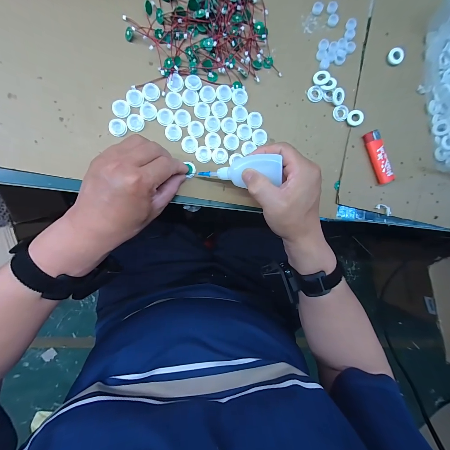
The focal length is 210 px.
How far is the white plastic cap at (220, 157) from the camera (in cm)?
29.9
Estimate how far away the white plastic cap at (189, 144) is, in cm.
29.4
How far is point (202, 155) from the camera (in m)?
0.296
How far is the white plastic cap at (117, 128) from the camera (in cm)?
28.3
